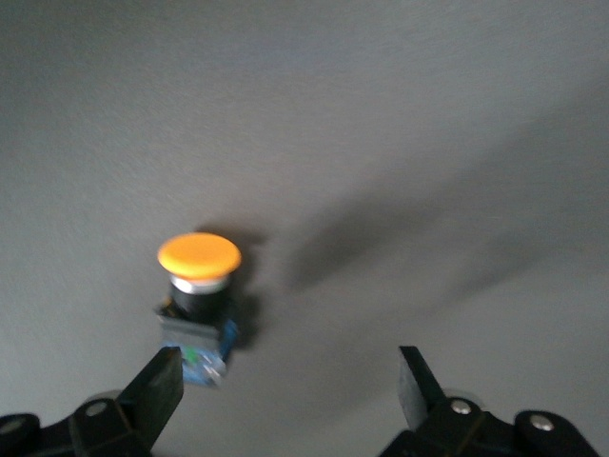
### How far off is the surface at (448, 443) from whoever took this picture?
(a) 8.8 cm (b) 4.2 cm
(a)

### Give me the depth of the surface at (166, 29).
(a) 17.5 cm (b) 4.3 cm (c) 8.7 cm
(a)

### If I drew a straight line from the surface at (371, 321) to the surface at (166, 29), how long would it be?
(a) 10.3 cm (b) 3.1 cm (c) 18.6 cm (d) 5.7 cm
(c)

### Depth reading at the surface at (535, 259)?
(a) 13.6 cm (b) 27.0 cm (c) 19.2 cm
(c)

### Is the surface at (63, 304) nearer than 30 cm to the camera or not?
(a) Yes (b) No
(a)

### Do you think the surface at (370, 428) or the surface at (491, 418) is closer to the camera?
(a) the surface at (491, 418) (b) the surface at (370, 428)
(a)

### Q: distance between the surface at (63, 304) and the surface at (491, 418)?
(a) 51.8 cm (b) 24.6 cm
(b)

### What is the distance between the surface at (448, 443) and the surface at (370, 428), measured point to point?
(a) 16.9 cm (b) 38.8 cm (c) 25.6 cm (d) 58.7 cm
(a)

